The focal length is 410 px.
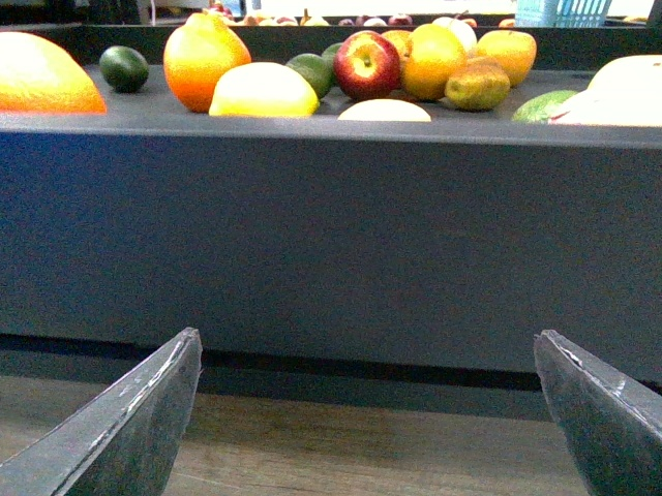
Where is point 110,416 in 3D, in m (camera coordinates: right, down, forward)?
(-0.037, 0.027, 0.068)

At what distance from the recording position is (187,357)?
0.092m

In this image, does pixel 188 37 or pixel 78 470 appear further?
pixel 188 37

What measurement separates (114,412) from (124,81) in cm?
58.1

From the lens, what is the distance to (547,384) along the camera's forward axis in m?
0.096

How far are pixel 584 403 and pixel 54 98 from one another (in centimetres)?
32.9

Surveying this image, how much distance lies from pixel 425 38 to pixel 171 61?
0.941 ft

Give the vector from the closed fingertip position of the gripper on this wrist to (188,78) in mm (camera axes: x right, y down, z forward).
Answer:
(-155, -204, 323)

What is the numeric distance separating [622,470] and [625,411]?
1.2cm

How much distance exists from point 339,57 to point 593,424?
47.9 cm

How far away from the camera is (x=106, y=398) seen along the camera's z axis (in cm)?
7.3

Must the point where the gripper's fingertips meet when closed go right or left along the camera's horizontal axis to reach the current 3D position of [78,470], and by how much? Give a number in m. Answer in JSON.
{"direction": "left", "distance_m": 0.044}

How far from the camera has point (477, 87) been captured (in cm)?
45.6

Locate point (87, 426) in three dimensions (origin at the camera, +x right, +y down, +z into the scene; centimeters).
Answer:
(-4.0, 2.8, 6.6)

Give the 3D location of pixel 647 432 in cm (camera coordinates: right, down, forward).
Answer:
(5.3, 3.0, 6.8)

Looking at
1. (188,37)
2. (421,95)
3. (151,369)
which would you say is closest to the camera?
(151,369)

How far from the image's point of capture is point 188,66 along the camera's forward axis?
0.417 m

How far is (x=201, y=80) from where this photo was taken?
422mm

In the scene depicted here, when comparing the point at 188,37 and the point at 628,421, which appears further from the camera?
the point at 188,37

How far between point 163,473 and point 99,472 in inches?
0.90

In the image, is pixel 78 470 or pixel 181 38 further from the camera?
pixel 181 38

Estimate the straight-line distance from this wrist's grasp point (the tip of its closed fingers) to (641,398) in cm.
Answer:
5.5

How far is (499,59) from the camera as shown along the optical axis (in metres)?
0.540

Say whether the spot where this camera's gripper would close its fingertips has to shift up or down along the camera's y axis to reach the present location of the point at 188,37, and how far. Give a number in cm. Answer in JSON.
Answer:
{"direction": "up", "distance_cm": 24.3}

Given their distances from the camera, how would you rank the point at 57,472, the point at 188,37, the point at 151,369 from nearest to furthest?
the point at 57,472 → the point at 151,369 → the point at 188,37

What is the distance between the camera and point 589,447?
0.268 ft

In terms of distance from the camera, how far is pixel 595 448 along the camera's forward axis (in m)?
0.080
